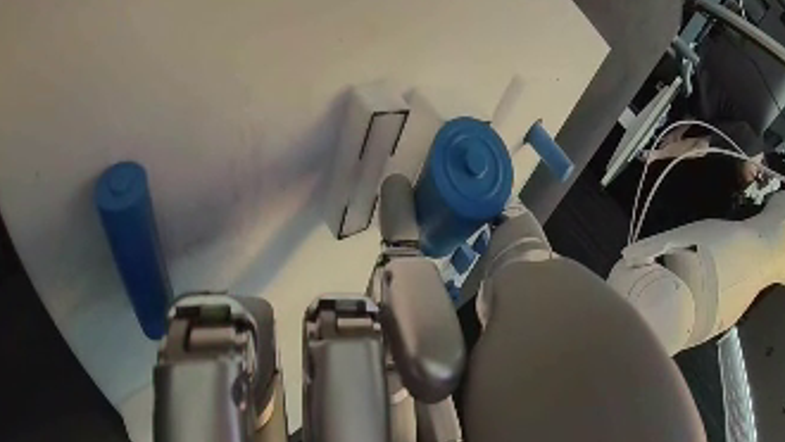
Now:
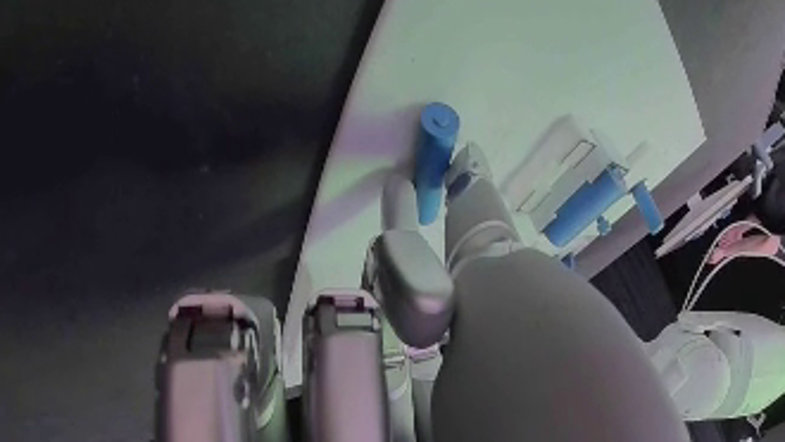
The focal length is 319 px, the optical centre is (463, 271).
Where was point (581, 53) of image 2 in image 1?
[312, 0]
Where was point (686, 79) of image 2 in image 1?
out of view
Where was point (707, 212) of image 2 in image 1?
[644, 125]
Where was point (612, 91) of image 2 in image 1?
[415, 29]
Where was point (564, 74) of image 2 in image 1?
[302, 44]
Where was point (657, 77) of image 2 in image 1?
out of view
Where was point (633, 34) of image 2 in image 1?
out of view
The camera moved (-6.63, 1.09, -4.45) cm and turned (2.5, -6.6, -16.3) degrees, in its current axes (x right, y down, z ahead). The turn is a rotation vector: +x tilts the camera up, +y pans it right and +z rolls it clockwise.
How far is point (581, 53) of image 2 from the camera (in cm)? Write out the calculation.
Match in image 1: (312, 0)
Lens distortion: too large to triangulate
Estimated depth ≈ 12.0 cm
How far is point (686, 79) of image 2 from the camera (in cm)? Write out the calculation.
Match in image 1: out of view, so can't triangulate
Estimated depth ≈ 17.7 cm
